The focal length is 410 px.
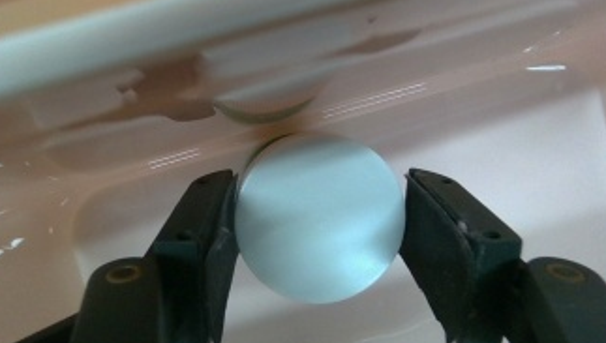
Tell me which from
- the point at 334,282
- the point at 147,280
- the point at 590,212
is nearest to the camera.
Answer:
the point at 147,280

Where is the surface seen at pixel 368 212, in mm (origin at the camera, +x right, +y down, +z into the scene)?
(13, 8, 83)

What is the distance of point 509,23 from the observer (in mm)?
147

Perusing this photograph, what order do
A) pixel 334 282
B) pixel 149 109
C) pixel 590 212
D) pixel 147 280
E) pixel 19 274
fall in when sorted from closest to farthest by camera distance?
1. pixel 147 280
2. pixel 334 282
3. pixel 149 109
4. pixel 19 274
5. pixel 590 212

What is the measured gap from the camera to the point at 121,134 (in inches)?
5.23

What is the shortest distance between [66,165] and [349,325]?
0.117 meters

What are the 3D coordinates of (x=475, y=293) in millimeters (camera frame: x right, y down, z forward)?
(30, 21, 71)

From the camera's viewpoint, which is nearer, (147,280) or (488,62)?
(147,280)

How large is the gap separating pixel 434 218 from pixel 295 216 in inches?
1.09

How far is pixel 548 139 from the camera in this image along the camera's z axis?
15.7 cm

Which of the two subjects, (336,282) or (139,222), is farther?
(139,222)

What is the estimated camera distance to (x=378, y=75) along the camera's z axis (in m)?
0.145

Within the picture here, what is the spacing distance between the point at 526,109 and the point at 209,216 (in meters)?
0.131

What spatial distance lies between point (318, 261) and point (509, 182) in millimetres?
107

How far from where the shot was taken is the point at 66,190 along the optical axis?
0.447 feet

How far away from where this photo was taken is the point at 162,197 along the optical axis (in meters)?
0.141

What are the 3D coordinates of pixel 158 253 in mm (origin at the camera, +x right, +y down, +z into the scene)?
(-25, 14, 69)

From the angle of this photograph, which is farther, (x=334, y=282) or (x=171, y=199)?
(x=171, y=199)

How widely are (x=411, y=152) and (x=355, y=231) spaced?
0.077m

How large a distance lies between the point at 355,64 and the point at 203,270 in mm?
97

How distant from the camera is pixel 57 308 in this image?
140 mm

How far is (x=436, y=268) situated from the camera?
0.082 meters

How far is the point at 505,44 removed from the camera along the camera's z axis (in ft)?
0.492
